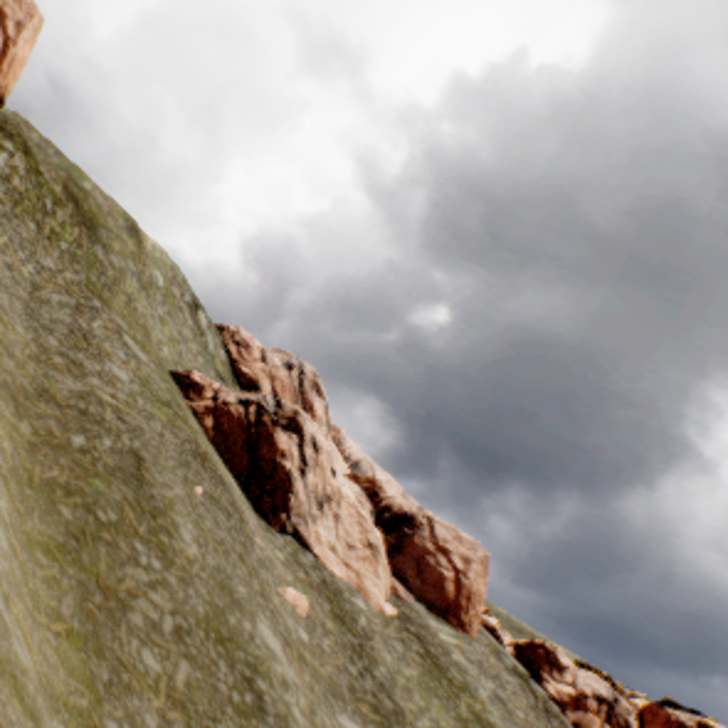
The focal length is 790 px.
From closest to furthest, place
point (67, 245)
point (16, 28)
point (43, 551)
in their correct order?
point (43, 551) < point (67, 245) < point (16, 28)

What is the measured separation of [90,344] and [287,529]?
14776 mm

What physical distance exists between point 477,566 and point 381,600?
434 inches

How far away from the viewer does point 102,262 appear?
4903 centimetres

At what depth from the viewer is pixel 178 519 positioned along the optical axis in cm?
3148

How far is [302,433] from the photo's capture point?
158 ft

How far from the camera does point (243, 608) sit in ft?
99.0

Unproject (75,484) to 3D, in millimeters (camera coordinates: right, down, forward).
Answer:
(-10679, 4434, 27534)

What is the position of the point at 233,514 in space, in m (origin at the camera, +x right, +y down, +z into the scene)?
(-6.50, 7.19, 37.41)

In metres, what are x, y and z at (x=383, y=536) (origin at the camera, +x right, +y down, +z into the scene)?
(0.79, 11.25, 52.99)

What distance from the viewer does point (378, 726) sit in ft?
110

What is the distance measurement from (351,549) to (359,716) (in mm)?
14722

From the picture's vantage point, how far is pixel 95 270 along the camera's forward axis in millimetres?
47514

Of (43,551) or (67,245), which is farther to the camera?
(67,245)

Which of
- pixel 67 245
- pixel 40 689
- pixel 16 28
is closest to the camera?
pixel 40 689

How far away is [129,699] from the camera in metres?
21.3

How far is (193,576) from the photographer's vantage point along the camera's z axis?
28923 mm

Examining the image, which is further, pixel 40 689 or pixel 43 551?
pixel 43 551

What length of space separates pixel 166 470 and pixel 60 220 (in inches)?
849

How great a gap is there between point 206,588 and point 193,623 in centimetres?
243

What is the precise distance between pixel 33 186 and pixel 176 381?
15.2m

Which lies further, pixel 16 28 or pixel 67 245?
pixel 16 28

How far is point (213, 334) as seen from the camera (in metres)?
65.8
